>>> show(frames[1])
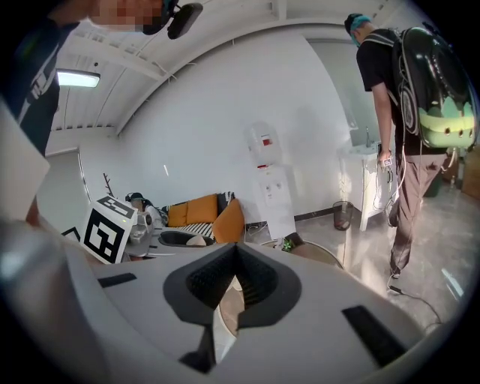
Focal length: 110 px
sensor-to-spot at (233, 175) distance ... 131.5 cm
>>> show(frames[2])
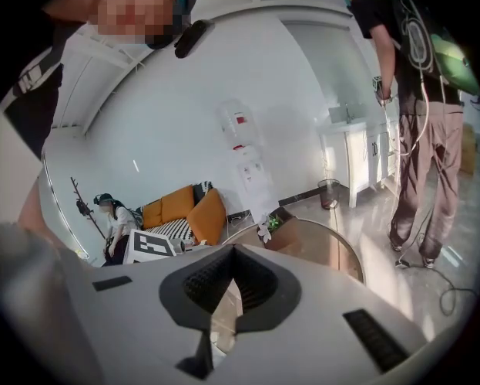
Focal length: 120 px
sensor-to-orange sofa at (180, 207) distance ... 114.1 cm
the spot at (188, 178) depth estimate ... 126.4 cm
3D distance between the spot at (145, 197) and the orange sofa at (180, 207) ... 75.3 cm
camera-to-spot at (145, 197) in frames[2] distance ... 138.4 cm
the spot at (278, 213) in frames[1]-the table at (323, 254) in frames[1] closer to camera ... The table at (323, 254) in frames[1]
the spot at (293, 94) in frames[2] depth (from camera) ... 89.6 cm
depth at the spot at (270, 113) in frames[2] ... 99.0 cm
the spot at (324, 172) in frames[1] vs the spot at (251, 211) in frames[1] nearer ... The spot at (324, 172) in frames[1]
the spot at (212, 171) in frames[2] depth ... 122.5 cm
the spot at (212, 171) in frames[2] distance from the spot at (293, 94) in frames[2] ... 116.6 cm
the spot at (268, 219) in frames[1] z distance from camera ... 111.3 cm
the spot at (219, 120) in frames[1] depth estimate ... 115.3 cm
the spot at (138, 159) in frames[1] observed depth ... 160.3 cm
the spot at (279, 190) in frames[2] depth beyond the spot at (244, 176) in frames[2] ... 30.4 cm
